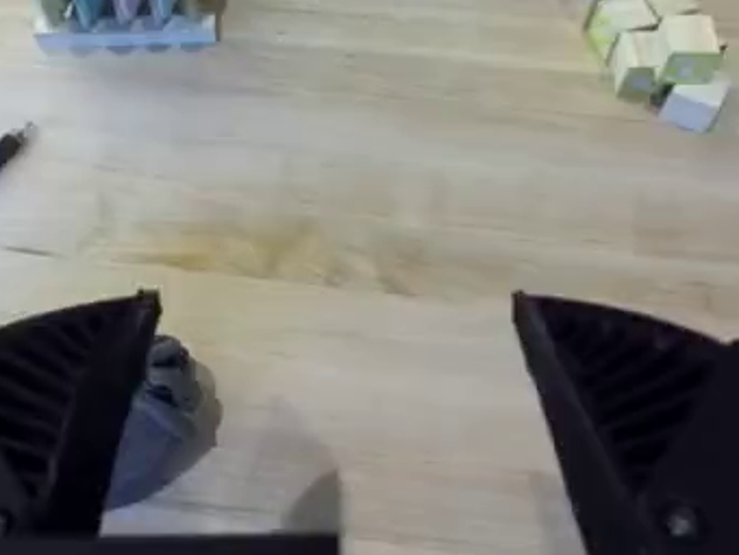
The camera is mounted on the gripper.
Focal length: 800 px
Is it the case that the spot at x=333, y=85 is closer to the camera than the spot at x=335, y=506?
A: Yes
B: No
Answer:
B
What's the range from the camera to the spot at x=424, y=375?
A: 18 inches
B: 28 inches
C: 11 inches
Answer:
A
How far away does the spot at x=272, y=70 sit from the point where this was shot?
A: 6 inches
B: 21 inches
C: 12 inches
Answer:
B
